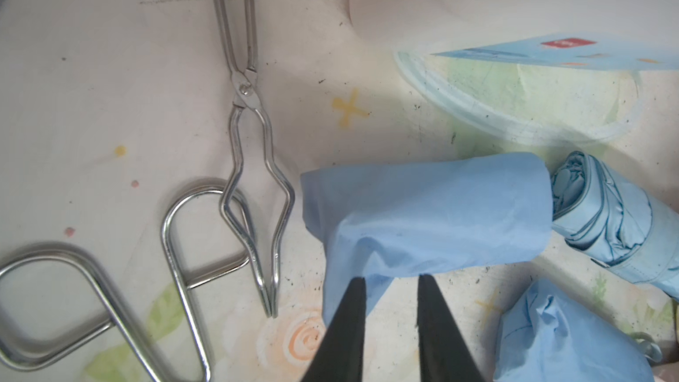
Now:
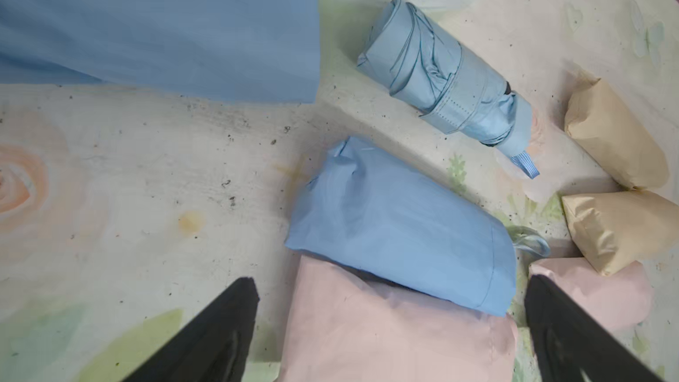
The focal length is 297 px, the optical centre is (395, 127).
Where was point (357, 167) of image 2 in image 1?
[559, 324]
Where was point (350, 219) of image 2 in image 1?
[552, 372]
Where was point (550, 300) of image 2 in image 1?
on the gripper
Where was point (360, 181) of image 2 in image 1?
[562, 339]
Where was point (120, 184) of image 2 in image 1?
[383, 328]
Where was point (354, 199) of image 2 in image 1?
[556, 355]
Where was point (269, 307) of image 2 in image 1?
out of view
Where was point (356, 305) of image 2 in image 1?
out of view
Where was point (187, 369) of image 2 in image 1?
on the gripper
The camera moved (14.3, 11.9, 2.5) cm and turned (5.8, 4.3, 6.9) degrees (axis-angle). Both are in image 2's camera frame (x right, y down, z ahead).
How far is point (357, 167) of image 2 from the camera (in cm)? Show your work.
In image 1: (559, 324)
Lens distortion: small, but non-square pixels can throw off triangulation
Depth ≈ 18.4 cm
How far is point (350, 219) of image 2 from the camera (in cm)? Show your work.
In image 1: (552, 372)
Lens distortion: small, but non-square pixels can throw off triangulation
Depth ≈ 17.5 cm
